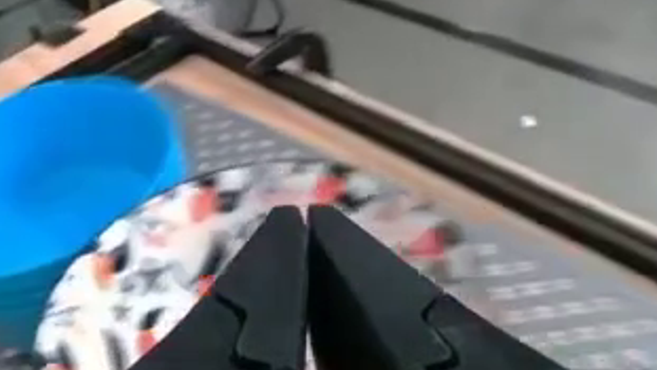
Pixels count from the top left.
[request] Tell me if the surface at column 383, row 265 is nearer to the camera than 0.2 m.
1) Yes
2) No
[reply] 1)
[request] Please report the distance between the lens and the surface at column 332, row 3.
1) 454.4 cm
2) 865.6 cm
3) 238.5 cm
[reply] 3)
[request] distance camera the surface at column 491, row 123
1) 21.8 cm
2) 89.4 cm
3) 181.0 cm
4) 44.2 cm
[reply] 3)
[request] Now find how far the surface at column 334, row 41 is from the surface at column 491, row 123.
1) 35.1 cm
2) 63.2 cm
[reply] 2)
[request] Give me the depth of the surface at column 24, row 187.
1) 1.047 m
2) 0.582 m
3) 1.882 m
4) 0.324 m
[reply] 4)
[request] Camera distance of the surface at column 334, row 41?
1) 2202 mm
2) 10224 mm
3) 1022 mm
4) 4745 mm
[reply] 1)
